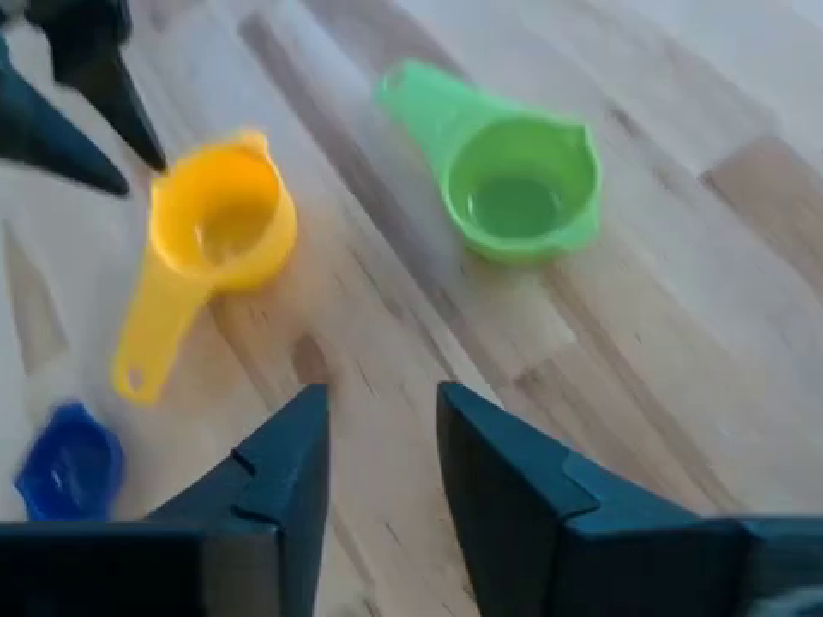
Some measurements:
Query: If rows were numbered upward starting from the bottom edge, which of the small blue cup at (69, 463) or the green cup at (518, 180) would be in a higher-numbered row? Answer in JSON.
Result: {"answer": "the green cup"}
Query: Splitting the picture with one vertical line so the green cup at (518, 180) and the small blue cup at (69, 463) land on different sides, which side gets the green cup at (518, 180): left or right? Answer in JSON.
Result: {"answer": "right"}
